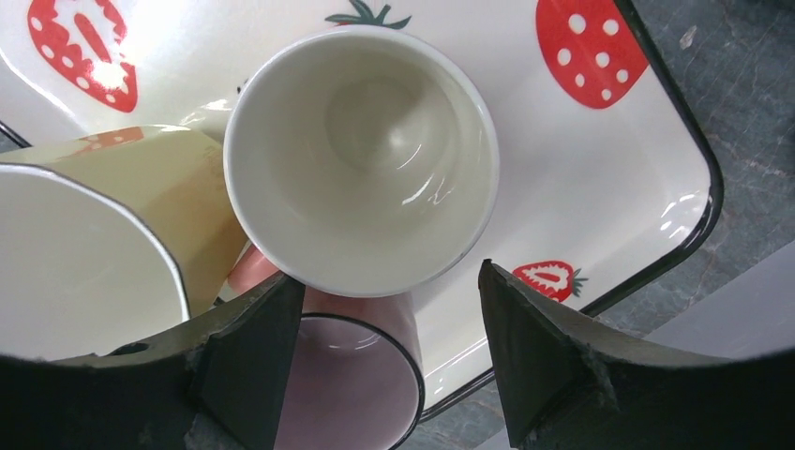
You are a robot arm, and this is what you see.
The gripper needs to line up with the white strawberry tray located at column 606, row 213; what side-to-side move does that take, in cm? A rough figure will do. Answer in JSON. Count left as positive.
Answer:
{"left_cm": -12}
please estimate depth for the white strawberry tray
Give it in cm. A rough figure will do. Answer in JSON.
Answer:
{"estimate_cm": 23}
